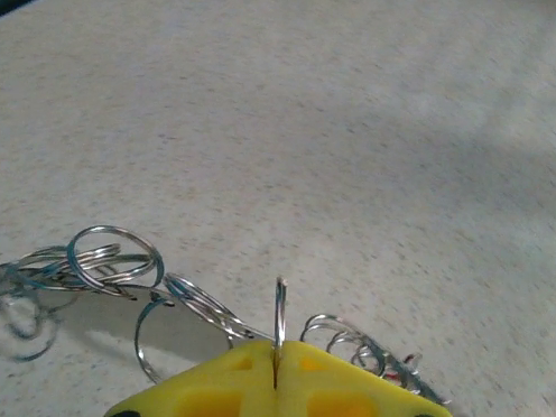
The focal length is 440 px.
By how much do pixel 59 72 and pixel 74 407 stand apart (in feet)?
1.006

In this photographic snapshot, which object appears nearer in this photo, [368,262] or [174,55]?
[368,262]

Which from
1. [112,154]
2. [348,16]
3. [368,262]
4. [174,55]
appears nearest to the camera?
[368,262]

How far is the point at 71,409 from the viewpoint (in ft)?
0.800

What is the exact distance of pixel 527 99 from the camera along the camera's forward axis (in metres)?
0.432

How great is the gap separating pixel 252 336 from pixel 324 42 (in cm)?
32.7

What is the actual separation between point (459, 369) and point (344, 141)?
0.653ft

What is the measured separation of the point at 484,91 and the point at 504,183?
11.8cm

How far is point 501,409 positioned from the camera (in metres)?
0.261

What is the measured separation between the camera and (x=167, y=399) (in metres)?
0.067

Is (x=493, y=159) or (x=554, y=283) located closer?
(x=554, y=283)

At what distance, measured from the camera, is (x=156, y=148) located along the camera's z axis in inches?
14.23

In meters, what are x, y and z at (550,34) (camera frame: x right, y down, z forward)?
(0.314, -0.201, 0.502)

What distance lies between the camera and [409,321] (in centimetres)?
28.9

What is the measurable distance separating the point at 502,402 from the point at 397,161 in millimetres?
193

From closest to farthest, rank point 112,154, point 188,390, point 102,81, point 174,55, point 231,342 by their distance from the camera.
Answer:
point 188,390, point 231,342, point 112,154, point 102,81, point 174,55

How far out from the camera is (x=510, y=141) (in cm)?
39.5

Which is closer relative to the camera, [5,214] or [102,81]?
[5,214]

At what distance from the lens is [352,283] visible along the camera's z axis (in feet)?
0.993

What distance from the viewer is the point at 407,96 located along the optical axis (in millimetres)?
421

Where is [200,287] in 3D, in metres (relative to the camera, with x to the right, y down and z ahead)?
(-0.052, 0.053, 0.292)

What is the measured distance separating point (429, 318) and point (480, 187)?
0.131 meters

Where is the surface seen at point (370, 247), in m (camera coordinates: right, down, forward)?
(0.067, 0.028, 0.320)
